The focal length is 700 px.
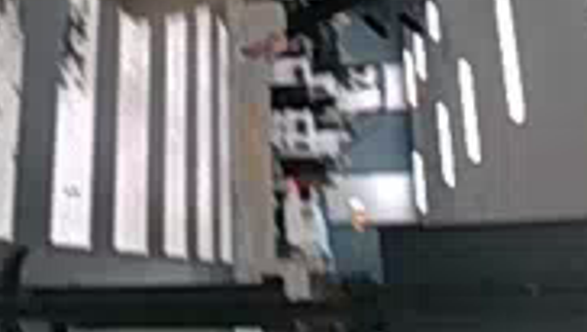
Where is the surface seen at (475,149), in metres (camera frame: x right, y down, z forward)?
(2.043, -0.214, 8.396)

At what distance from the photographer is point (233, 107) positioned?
692.1 centimetres

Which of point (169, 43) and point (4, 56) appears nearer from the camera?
point (4, 56)

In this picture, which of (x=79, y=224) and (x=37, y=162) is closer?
(x=37, y=162)

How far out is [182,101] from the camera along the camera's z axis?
15.396ft

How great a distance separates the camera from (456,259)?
163.6 cm

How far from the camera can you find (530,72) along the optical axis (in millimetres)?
6223

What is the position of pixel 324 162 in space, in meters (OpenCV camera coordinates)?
(0.407, -0.070, 10.274)

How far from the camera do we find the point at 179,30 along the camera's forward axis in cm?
466.4

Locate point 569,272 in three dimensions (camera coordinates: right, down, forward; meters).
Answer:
(0.567, 0.215, 1.595)

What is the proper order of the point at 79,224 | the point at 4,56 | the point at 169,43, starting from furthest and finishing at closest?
the point at 169,43 > the point at 79,224 > the point at 4,56

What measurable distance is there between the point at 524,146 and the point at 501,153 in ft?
2.177

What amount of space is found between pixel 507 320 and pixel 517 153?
5.557 m

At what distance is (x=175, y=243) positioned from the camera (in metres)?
4.456

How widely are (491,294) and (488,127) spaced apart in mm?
6431

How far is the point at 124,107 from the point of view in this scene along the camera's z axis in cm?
344.6

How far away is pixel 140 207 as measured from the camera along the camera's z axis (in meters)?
3.718

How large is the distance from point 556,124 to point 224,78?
2766 mm

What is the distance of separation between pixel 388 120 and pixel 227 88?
722.6 cm

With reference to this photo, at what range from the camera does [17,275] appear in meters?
2.293

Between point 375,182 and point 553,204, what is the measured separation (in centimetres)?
762.2

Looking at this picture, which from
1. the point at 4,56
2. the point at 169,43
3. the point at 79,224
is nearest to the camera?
the point at 4,56
